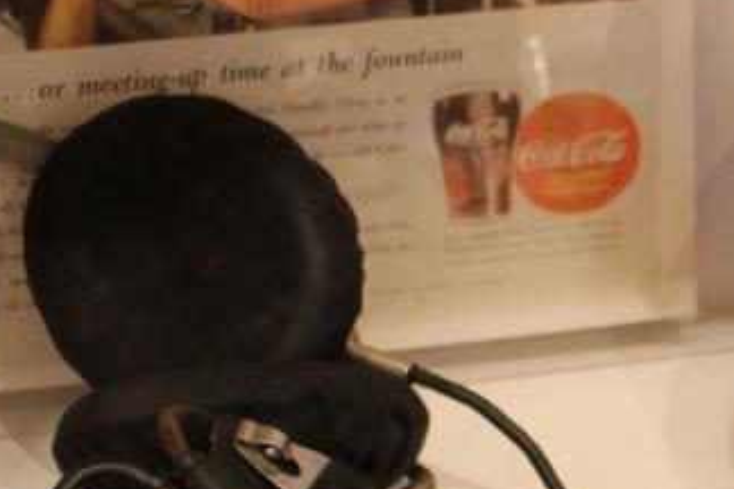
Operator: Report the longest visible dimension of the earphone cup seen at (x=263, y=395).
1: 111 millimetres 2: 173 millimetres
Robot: 1
